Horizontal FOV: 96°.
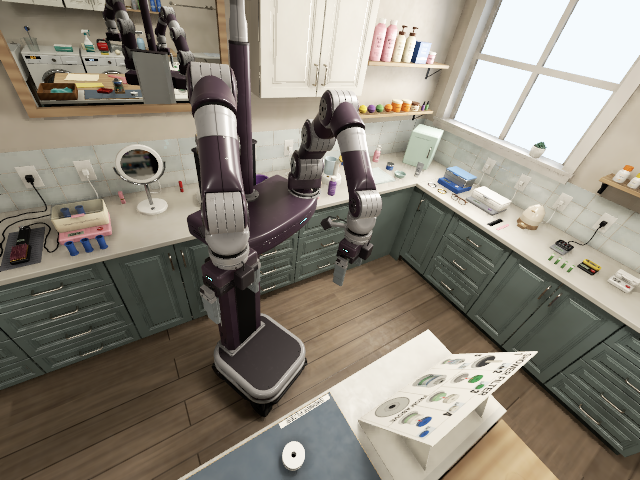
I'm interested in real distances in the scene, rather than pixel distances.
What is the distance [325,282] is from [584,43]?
2.292 metres

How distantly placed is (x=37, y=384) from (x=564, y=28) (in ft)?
12.267

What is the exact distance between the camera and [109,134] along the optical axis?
4.833ft

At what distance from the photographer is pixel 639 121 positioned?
155.1 centimetres

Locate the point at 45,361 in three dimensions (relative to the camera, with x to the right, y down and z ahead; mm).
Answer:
(-1431, 633, 1497)

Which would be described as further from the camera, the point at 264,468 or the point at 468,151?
the point at 468,151

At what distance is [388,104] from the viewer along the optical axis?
2.161 m

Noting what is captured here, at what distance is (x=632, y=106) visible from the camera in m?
1.559

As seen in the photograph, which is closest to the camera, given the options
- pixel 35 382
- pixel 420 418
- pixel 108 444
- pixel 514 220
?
pixel 420 418

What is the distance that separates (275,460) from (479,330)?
2033mm

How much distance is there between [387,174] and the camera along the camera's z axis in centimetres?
228.8

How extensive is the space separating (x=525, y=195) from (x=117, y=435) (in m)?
2.925

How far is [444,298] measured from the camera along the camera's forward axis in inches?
96.18

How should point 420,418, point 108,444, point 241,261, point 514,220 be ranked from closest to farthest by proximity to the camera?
point 241,261 → point 420,418 → point 108,444 → point 514,220

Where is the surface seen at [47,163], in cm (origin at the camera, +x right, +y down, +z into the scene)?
(-133.8, -37.6, 141.0)

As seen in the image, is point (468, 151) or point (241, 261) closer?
point (241, 261)

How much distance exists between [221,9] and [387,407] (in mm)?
1818

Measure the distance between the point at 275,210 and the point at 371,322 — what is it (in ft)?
4.874

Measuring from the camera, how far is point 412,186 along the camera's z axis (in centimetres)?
226.5

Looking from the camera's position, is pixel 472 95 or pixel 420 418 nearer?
pixel 420 418

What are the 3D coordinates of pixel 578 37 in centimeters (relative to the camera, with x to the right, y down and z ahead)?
(157.4, -123.3, 174.8)

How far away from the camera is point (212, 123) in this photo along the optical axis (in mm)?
467

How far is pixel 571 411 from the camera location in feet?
5.950
